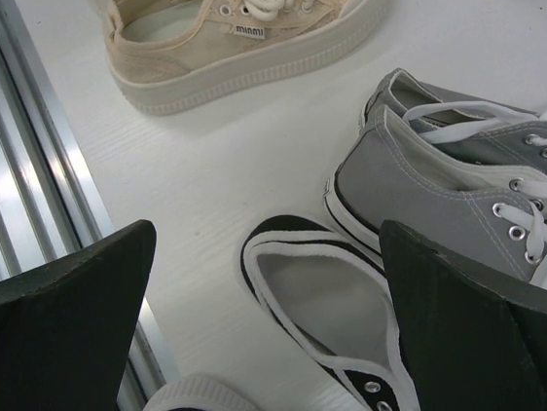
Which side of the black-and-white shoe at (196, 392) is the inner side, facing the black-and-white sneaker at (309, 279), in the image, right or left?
Right
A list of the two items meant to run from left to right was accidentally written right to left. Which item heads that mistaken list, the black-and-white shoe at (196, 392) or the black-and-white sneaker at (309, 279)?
The black-and-white sneaker
